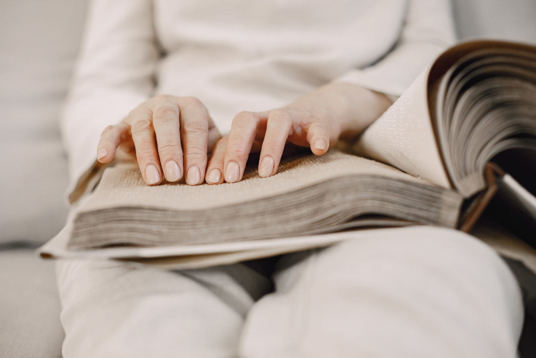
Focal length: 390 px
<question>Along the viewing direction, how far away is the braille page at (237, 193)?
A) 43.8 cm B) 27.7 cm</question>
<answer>B)</answer>
